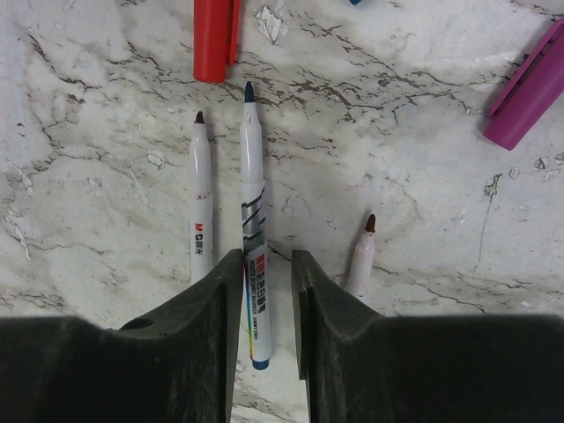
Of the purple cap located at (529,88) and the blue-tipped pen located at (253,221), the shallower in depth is the purple cap.
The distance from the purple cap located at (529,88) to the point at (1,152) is 20.7cm.
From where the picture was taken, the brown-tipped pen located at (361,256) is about 14.1cm away.
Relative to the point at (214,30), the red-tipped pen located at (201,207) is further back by 3.0cm.
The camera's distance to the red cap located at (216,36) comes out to 11.2cm.
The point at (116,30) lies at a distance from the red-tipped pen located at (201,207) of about 7.1cm.
